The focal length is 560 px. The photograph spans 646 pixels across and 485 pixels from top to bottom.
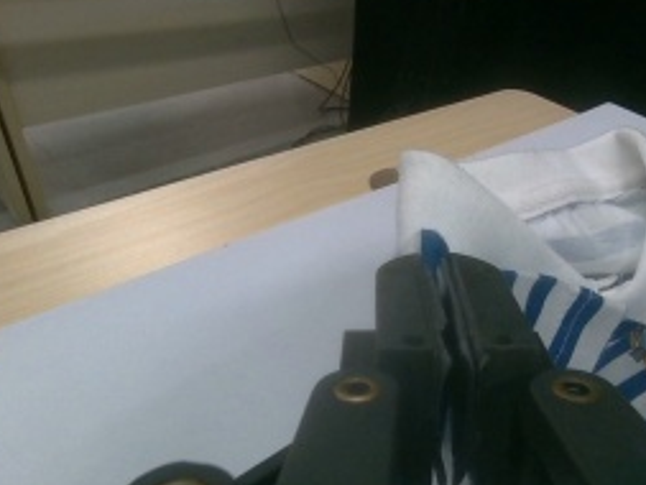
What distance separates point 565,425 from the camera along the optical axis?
0.062 m

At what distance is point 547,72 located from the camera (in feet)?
3.902

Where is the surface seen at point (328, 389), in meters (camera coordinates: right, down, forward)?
(0.001, 0.019, 0.072)

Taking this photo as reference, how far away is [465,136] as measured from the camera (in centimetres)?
46.3

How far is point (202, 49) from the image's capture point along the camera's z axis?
138.1cm

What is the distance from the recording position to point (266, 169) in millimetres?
403

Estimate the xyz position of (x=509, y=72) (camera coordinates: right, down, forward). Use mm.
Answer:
(441, -400, 1281)

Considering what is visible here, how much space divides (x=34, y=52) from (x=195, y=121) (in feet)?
2.126

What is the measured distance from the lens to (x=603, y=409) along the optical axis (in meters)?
0.064

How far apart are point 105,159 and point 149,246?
138.4 centimetres

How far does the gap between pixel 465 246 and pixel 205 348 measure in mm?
133

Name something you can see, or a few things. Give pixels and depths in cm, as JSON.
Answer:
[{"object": "collar", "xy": [608, 192], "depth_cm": 19.0}]

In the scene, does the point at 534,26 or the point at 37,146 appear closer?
the point at 534,26

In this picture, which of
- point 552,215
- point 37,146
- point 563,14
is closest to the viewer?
point 552,215

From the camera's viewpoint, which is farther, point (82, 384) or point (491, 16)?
point (491, 16)

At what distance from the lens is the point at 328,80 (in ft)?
6.652

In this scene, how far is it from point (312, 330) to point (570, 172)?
0.127 metres

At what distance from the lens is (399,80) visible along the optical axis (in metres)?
1.319
